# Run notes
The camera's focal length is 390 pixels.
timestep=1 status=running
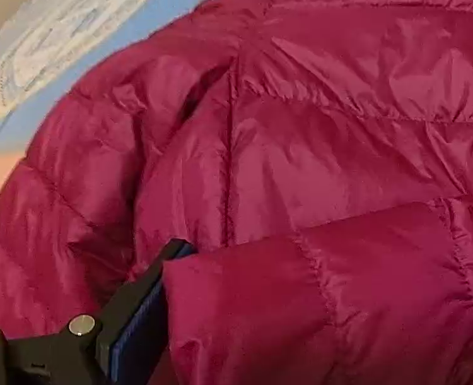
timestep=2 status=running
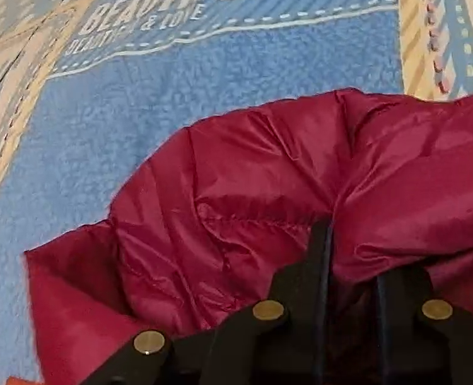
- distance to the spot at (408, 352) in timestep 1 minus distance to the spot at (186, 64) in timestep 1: -74 millimetres
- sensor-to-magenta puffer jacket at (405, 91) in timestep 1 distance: 124 millimetres
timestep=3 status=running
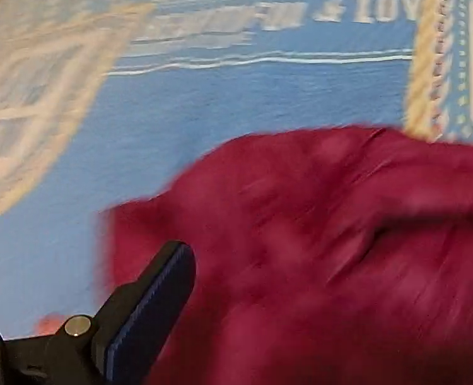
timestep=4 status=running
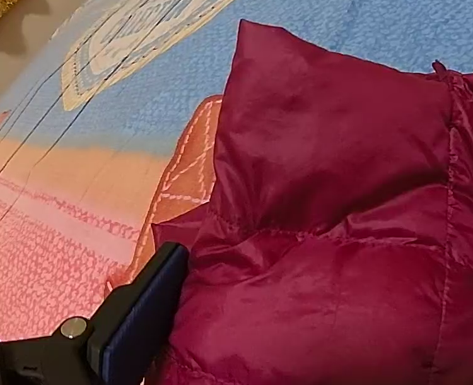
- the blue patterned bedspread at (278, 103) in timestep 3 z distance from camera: 254 millimetres
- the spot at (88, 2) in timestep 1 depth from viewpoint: 450 millimetres
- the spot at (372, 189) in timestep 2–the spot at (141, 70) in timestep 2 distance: 183 millimetres
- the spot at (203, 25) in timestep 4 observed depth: 306 millimetres
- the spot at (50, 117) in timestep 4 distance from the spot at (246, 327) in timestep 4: 367 millimetres
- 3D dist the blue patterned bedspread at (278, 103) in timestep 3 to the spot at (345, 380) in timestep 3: 182 millimetres
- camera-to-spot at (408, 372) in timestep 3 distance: 124 millimetres
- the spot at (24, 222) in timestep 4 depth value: 269 millimetres
